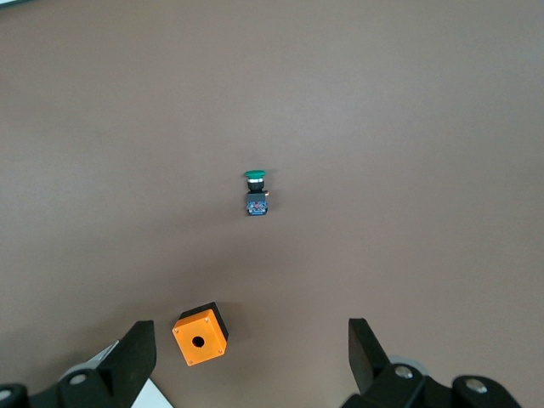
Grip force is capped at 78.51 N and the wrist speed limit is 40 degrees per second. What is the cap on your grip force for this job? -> The grip force is capped at 78.51 N.
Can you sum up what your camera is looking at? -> I see a plain greyish-brown surface with an orange and black box and a small part with a green top lying on it, and black gripper fingers at the bottom corners.
Camera-to-orange box at (x=200, y=333) range (inches)? Just the number. -> 23.3
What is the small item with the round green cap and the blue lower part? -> It looks like a green push-button switch.
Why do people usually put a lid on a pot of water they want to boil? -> A lid traps heat, so the water boils faster.
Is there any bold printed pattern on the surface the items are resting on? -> No, it is a plain greyish-brown with only soft shading.
Measure the straight-line distance from the orange box at (x=200, y=333) to point (x=239, y=70). (in inches) Just the number. -> 18.7
